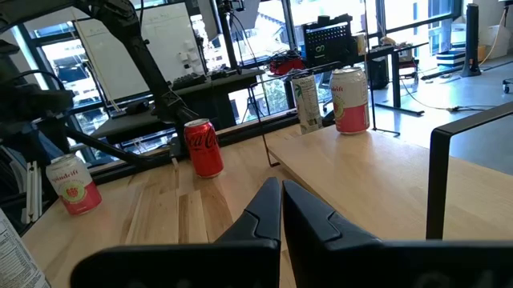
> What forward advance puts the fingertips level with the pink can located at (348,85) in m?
Around 0.384 m to go.
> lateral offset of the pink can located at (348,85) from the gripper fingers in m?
That's 0.144 m right.
